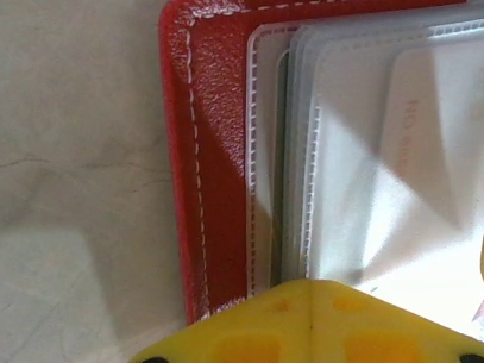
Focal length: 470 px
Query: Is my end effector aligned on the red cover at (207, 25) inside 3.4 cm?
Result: No
